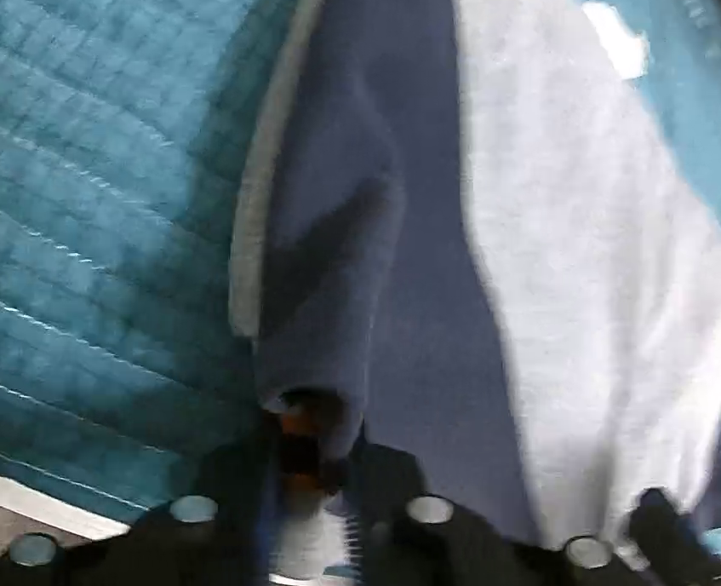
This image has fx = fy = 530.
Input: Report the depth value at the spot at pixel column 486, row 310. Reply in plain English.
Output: The spot at pixel column 486, row 310 has a depth from the camera of 17.1cm.
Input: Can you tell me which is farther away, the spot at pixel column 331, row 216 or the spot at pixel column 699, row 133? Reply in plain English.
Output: Between the spot at pixel column 331, row 216 and the spot at pixel column 699, row 133, the greater distance from the camera belongs to the spot at pixel column 699, row 133.
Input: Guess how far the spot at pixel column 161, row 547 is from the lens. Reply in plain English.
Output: The spot at pixel column 161, row 547 is at a depth of 6.5cm.
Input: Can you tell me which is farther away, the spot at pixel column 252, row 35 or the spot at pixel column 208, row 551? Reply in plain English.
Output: Of the spot at pixel column 252, row 35 and the spot at pixel column 208, row 551, the one sitting further away is the spot at pixel column 252, row 35.
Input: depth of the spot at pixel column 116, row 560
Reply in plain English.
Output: The estimated depth of the spot at pixel column 116, row 560 from the camera is 6.1cm.
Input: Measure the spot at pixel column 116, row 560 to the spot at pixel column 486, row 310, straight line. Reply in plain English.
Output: The 3D distance between the spot at pixel column 116, row 560 and the spot at pixel column 486, row 310 comes to 13.7cm.
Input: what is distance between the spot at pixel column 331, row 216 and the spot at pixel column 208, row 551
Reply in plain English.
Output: The spot at pixel column 331, row 216 and the spot at pixel column 208, row 551 are 8.4cm apart.
